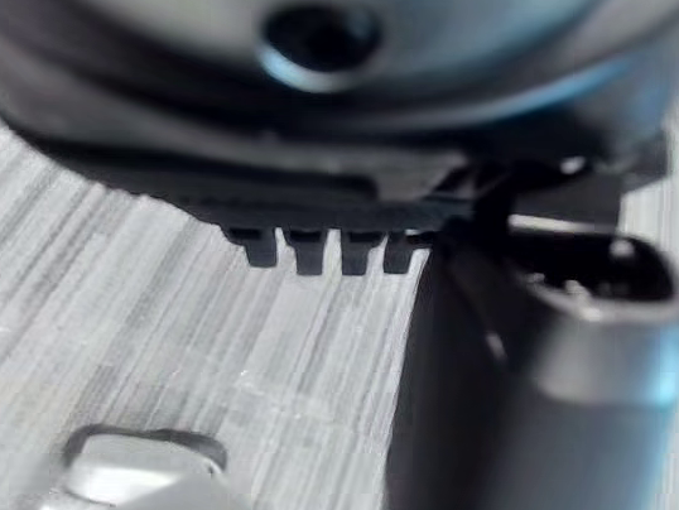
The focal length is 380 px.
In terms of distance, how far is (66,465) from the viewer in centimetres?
47.9

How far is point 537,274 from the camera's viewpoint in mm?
47

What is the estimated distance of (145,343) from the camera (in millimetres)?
543

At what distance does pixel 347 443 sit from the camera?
0.578 meters

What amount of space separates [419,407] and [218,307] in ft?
1.854

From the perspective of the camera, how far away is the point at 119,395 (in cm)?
51.8

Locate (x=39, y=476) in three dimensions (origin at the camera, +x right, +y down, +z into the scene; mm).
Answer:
(-390, 288, 469)

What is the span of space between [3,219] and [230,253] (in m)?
0.310

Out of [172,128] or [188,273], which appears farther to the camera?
[188,273]

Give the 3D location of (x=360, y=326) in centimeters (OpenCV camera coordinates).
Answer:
(3.5, 12.2, 62.8)

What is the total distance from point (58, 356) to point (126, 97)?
614 mm

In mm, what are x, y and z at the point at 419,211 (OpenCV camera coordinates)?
(12, -6, 58)

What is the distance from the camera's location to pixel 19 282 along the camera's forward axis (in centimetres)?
52.8

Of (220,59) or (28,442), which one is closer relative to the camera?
(220,59)

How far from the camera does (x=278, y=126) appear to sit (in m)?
0.044

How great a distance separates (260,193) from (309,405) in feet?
1.906

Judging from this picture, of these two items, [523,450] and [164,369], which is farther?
[164,369]

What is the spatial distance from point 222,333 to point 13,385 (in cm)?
27.2

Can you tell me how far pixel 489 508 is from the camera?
1.73 inches

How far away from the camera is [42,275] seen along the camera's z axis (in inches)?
21.12

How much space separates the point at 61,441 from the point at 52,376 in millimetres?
86
